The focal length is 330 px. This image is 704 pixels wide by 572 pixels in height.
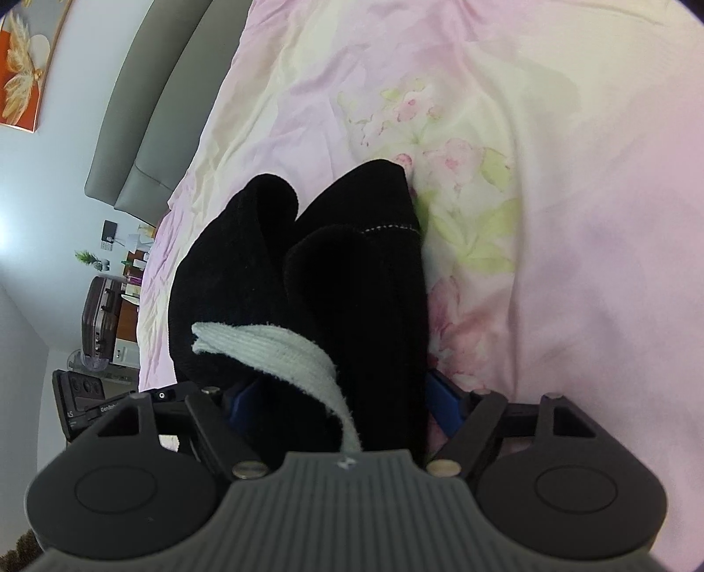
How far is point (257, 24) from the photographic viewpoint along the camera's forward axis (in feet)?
1.584

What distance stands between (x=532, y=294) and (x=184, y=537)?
0.418 feet

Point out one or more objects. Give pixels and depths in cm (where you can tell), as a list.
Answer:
- white drawstring (286, 348)
- grey headboard (145, 110): 93.3 cm
- pants (352, 282)
- dark suitcase (101, 317): 157.3 cm

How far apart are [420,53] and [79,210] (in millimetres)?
1931

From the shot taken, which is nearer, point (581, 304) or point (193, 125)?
point (581, 304)

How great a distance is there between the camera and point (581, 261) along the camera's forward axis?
0.099m

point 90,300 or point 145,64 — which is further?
point 90,300

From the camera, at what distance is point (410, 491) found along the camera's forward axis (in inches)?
1.95

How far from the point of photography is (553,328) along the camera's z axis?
104 millimetres

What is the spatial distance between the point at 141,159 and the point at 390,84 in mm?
1316

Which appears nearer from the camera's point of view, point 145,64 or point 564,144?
point 564,144

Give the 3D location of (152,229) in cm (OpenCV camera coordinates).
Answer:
(-107.7, -35.0, 151.6)

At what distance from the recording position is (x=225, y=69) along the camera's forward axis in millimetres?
842

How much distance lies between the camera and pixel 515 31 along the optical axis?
0.434ft

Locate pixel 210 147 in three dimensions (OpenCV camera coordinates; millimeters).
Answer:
(-281, -289, 561)

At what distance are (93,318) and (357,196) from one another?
6.832 feet

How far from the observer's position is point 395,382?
12.3 cm

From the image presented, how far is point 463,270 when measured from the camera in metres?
0.140
